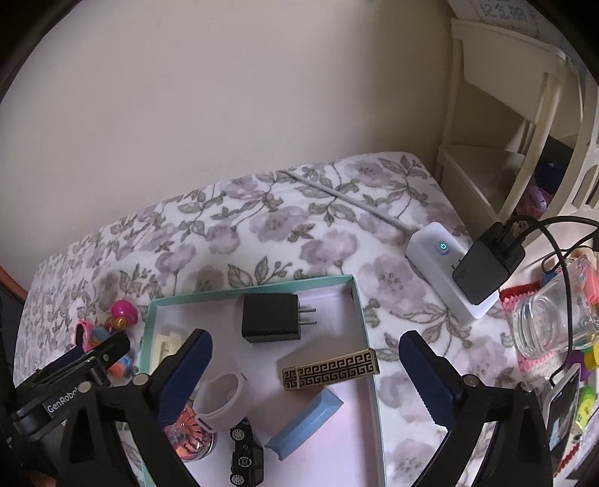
[request] Is the gold-and-black patterned bar at pixel (x=330, y=369) at less than 30 cm from the camera?
[reply] Yep.
[request] Is the black toy car at pixel (x=245, y=457) at less than 32 cm from the camera?
[reply] Yep.
[request] Is the white power strip at pixel (x=442, y=270) at less than 30 cm from the camera?
[reply] Yep.
[request] Is the blue block at pixel (x=305, y=423) at less than 20 cm from the camera?
[reply] Yep.
[request] Is the black adapter at pixel (x=483, y=270) at less than 28 cm from the camera?
[reply] Yep.
[request] Is the surface at (x=429, y=156) at less than 100 cm from the camera?
[reply] Yep.
